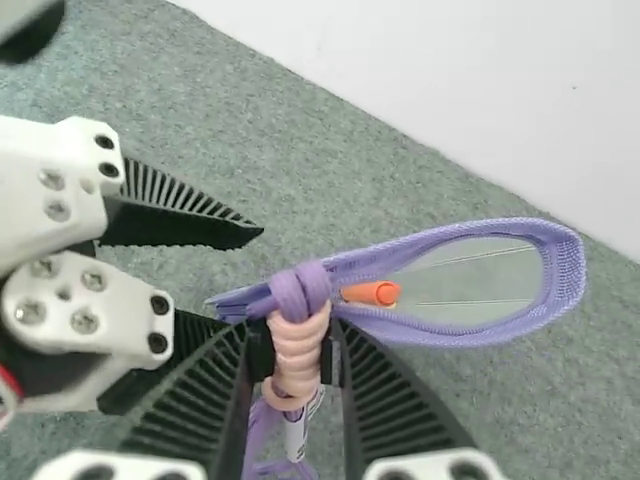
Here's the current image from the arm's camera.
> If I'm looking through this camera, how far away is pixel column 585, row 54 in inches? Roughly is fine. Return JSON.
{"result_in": 15}
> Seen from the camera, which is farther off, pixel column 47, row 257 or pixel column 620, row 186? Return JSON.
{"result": "pixel column 620, row 186"}
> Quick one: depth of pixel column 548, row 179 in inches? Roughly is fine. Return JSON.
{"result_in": 19}
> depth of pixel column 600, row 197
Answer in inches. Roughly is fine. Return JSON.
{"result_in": 19}
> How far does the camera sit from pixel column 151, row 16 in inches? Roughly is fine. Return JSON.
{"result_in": 19}
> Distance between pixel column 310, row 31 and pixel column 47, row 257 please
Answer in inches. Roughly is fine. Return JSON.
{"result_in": 17}
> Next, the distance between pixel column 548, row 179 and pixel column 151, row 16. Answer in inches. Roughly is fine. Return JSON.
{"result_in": 18}
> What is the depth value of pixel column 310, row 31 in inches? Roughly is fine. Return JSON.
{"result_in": 19}
